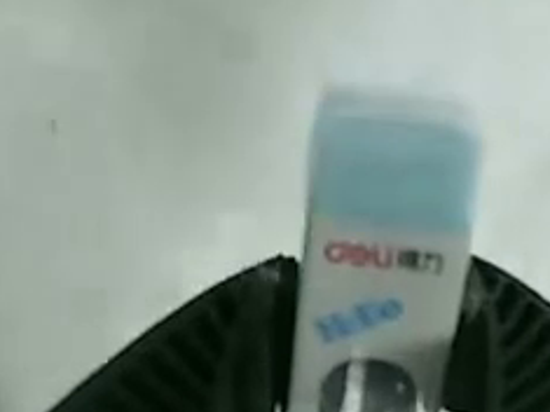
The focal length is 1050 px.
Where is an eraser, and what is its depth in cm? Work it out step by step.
Pixel: (394, 174)
Opposite edges: (293, 358), (442, 374)
Span in pixels = √((442 - 293)² + (374 - 358)²) = 150 px
Physical span ≈ 1.7 cm
Distance from the camera = focal length · physical span / span in pixels = 1050 · 1.7 / 150 = 11.9 cm
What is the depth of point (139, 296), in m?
0.18
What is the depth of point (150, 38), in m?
0.18
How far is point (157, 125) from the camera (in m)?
0.18
